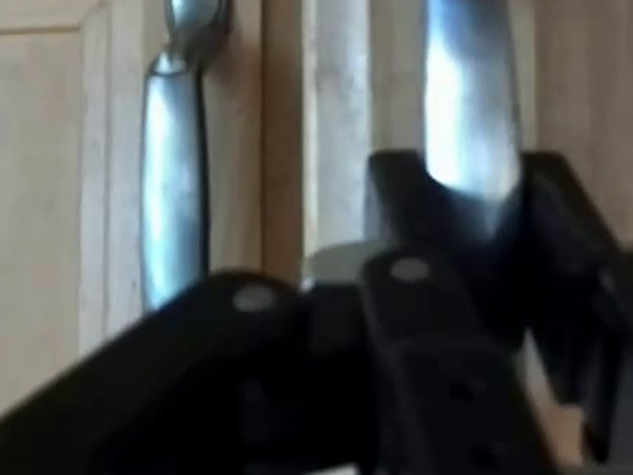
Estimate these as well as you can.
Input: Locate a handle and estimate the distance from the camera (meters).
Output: (470, 59), 0.167m
